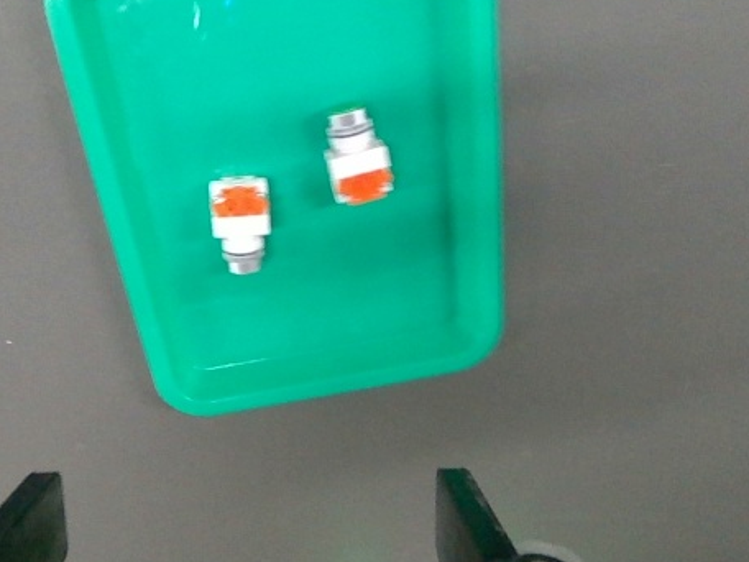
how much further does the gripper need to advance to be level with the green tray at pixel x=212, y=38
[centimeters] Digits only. 25.6
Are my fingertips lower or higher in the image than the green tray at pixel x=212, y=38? lower
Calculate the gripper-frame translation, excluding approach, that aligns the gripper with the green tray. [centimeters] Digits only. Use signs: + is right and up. (-4.1, 18.8)
